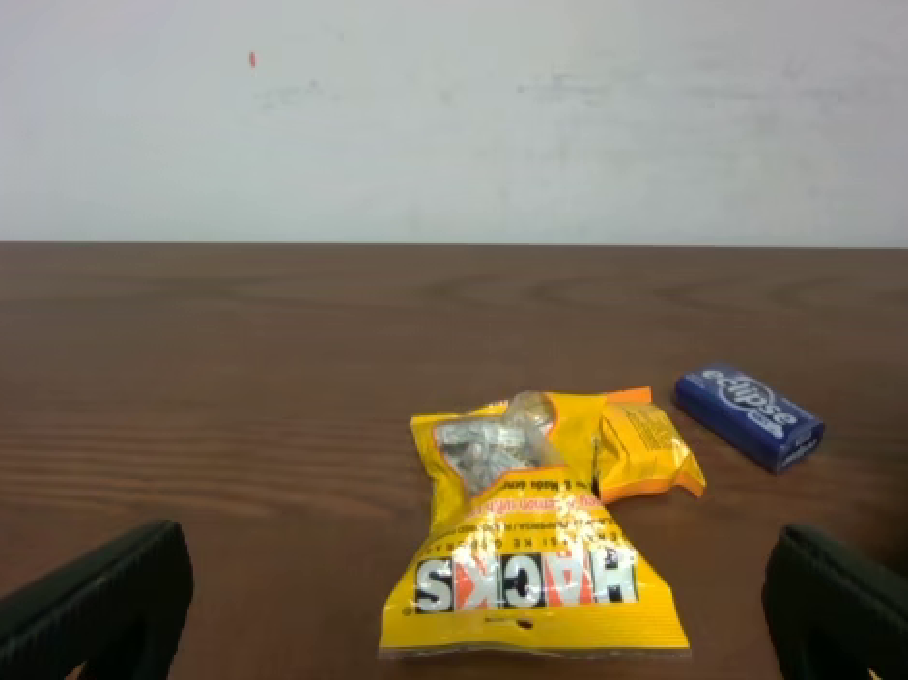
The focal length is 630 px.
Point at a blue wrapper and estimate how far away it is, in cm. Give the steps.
Position in the image: (727, 400)
Endpoints: (687, 374), (806, 453)
Size in pixels = √((806 − 687)² + (453 − 374)²) = 143 px
True size ≈ 7.7 cm
Distance from the camera = focal length × true size / size in pixels = 630 × 7.7 / 143 = 33.9 cm
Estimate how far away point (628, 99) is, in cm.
54.6
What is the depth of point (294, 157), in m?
0.579
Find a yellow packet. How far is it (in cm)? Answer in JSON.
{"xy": [530, 580], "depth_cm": 24.4}
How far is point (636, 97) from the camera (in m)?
0.545
